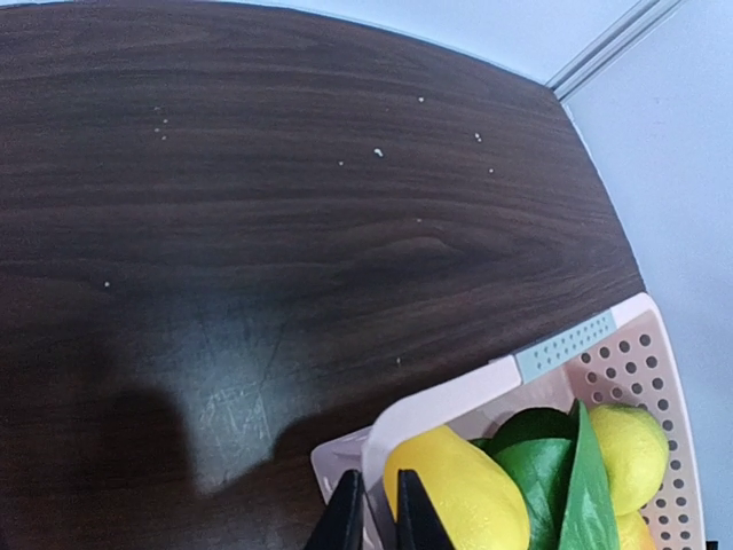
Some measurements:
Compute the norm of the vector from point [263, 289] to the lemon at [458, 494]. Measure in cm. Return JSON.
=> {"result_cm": 12.4}
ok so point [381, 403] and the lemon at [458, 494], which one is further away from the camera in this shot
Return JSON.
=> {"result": "point [381, 403]"}
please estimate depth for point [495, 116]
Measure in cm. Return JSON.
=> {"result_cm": 33.6}
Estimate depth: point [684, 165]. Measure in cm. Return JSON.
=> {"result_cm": 35.6}
